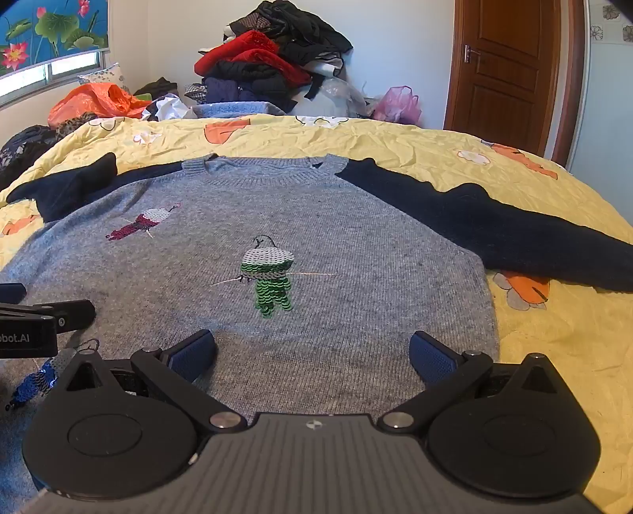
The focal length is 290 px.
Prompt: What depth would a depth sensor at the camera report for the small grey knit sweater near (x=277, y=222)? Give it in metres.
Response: 0.235 meters.

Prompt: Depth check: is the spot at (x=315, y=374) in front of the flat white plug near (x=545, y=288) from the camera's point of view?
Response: Flat white plug not visible.

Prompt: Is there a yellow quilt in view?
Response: Yes.

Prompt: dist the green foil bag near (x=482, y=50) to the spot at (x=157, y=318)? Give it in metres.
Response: Not in the image.

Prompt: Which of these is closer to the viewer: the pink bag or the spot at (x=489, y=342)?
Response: The spot at (x=489, y=342).

